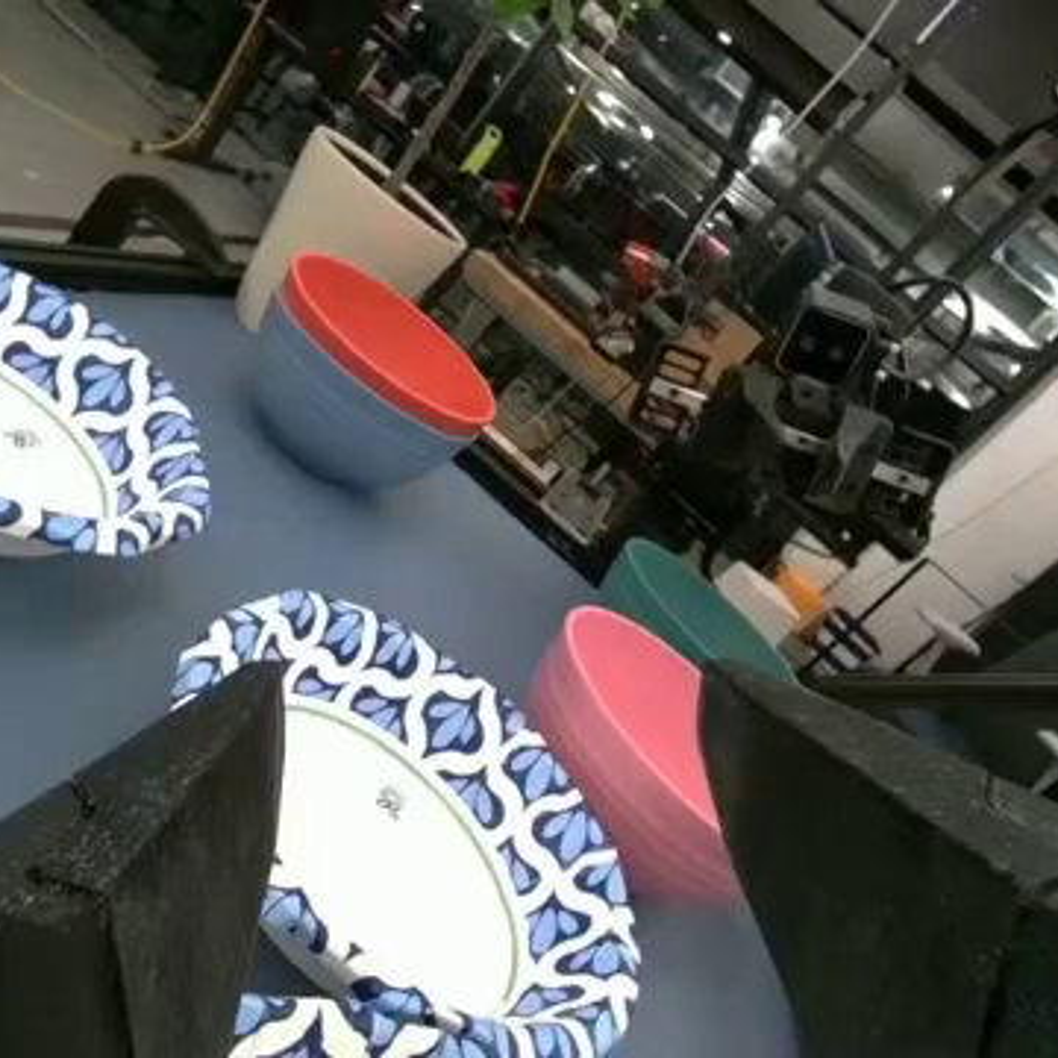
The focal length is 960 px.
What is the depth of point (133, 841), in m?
0.064
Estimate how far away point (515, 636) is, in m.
0.574
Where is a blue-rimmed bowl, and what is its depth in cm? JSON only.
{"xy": [24, 421], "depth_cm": 40.5}
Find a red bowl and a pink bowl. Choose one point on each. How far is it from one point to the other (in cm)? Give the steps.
Red bowl: at (362, 307), depth ~ 63.5 cm
Pink bowl: at (656, 809), depth ~ 37.5 cm
Gap across the image ~ 29.1 cm
Depth gap = 63.5 - 37.5 = 26.0 cm
Total distance = sqrt(gap across the image**2 + depth gap**2) = sqrt(29.1**2 + 26.0**2) = 39.0 cm
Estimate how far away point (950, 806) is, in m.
0.069
